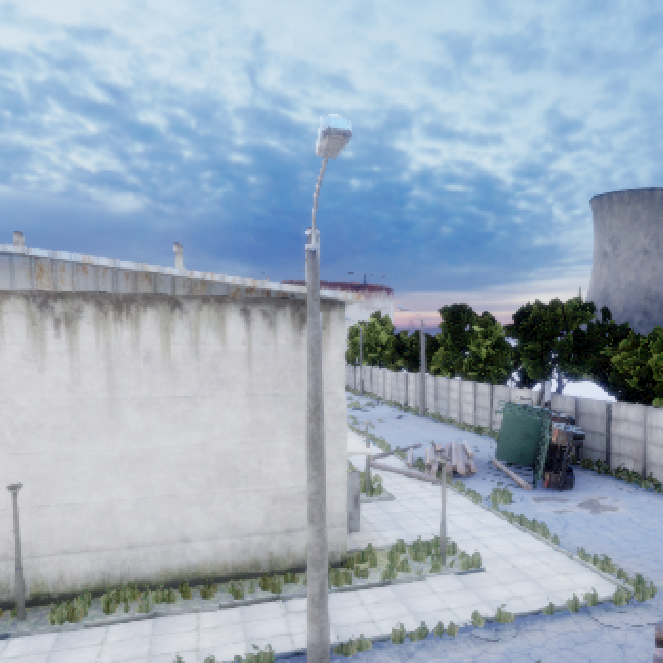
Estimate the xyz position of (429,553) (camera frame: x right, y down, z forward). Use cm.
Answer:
(315, 710, 1849)

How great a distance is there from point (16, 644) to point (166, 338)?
310 inches

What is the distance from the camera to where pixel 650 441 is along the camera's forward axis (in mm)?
27326

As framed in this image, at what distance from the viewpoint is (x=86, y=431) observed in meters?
16.8

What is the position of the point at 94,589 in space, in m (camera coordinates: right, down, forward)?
(-6.11, 6.90, 16.68)

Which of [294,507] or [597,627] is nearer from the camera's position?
[597,627]

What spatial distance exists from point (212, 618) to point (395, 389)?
54.7 metres

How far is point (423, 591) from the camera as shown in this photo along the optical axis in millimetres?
15771

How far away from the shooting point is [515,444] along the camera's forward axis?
1254 inches

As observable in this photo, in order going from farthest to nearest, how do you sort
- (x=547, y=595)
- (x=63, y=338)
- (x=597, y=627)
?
(x=63, y=338), (x=547, y=595), (x=597, y=627)

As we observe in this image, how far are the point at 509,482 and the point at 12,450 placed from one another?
2067cm

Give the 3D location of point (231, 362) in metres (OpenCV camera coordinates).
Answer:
(-2.60, 0.97, 17.51)

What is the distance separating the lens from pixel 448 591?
1565cm

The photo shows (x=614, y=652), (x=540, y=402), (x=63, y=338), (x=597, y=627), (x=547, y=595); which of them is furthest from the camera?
(x=540, y=402)

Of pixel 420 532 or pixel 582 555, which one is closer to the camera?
pixel 582 555

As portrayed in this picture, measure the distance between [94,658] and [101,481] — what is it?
4.66 meters

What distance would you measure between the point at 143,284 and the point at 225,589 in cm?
835

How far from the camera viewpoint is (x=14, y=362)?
16.6 metres

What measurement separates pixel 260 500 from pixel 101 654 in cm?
544

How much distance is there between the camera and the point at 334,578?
16372mm

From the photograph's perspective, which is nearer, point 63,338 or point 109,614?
point 109,614

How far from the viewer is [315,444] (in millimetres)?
12238

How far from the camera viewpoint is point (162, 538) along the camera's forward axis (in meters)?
17.0
